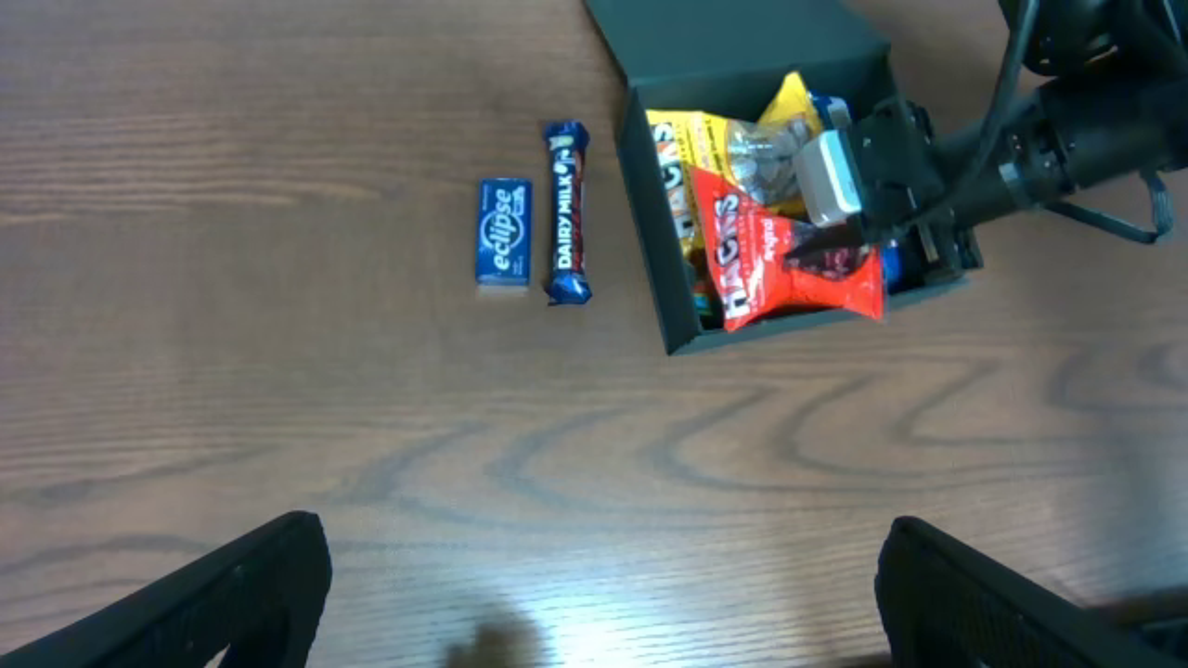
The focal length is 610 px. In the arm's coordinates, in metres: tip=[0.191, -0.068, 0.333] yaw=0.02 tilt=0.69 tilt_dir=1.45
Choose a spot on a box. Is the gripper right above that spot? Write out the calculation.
Box: pixel (708, 52)
Where the gripper would land: (538, 490)
Gap right in the image ≈ 0.110 m
Gap up in the image ≈ 0.310 m
Image right, in the arm's axes = (cos(yaw), sin(yaw)) = (cos(0.02), sin(0.02)) = (1.000, 0.020)
Image up, in the arm's axes = (-sin(yaw), cos(yaw)) = (-0.020, 1.000)
Move = gap right * image right + gap up * image up = 0.110 * (1.000, 0.020) + 0.310 * (-0.020, 1.000) = (0.104, 0.312) m
New position = tip + move = (0.191, -0.068) + (0.104, 0.312) = (0.295, 0.244) m
Distance to move = sqrt(0.104^2 + 0.312^2) = 0.329 m
Lined up (within 0.02 m)? 0.329 >= 0.02, so no
